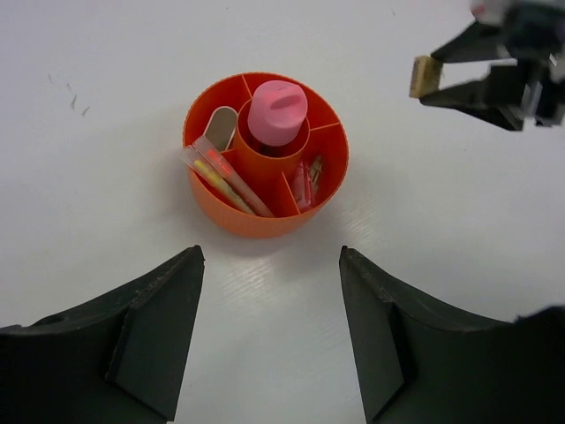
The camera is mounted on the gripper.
Tell me how far into the scene the point at (2, 144) sits, measured from the camera.
[a] 0.18 m
[b] 0.69 m
[c] 0.35 m
Answer:
[c] 0.35 m
Give the range difference of the orange tub near (256, 222) relative to the pink capsule near (277, 105).
[a] 0.01 m
[b] 0.04 m
[c] 0.02 m
Answer:
[b] 0.04 m
At what distance from the camera does the point at (186, 262) appear?
[a] 0.26 m
[b] 0.13 m
Answer:
[b] 0.13 m
